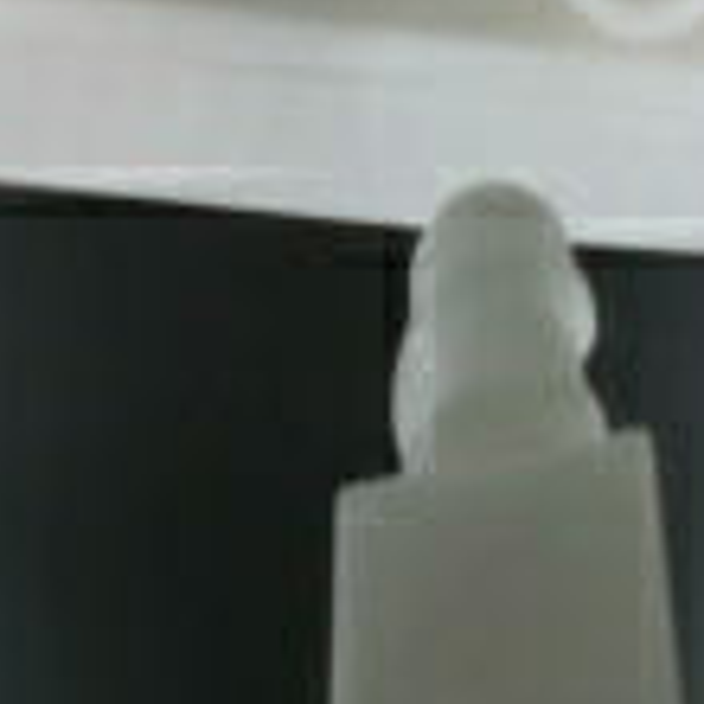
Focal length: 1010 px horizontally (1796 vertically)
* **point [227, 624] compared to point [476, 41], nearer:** point [476, 41]
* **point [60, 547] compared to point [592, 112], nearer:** point [592, 112]
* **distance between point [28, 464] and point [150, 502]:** 3.2 centimetres
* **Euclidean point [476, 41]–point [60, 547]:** 18.5 centimetres
